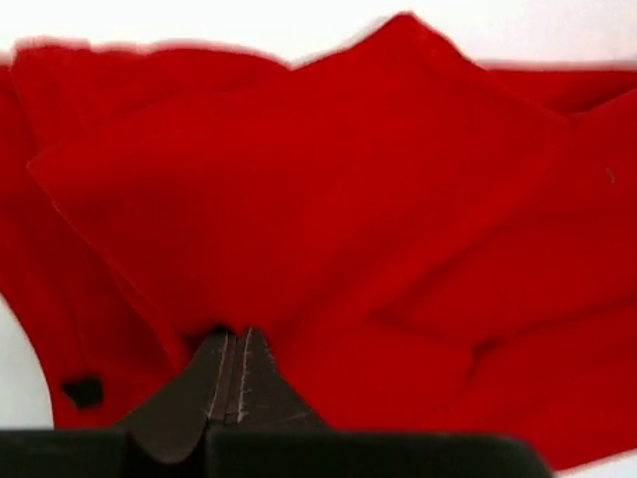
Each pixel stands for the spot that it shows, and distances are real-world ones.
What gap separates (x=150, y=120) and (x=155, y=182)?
22mm

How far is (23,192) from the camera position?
198 mm

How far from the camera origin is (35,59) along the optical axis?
0.186 metres

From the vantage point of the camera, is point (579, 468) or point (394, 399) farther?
point (579, 468)

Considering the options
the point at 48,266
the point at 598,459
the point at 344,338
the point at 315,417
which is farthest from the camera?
the point at 598,459

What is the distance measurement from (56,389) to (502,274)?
0.667 feet

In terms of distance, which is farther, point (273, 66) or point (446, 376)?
point (446, 376)

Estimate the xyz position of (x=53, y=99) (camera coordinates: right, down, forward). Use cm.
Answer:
(-9.3, -4.9, 18.8)

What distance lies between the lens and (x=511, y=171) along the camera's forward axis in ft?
0.784

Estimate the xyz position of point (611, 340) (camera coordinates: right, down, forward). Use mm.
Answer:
(148, 52, 290)

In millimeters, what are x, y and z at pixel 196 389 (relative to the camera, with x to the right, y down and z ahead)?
(-22, 27, 94)

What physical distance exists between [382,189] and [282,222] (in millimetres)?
43

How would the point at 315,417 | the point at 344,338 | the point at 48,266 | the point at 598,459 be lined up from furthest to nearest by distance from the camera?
the point at 598,459
the point at 344,338
the point at 48,266
the point at 315,417

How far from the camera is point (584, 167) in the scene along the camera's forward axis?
253mm

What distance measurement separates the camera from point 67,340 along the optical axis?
0.701ft

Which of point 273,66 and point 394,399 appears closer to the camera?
point 273,66

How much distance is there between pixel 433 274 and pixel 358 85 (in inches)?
3.48

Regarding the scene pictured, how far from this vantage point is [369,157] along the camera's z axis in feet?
0.718

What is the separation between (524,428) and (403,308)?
0.102 m

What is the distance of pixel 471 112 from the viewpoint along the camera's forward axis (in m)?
0.232

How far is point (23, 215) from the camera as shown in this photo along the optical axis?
0.660 feet

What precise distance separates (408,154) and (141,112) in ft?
0.339

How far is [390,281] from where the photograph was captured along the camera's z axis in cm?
23.3
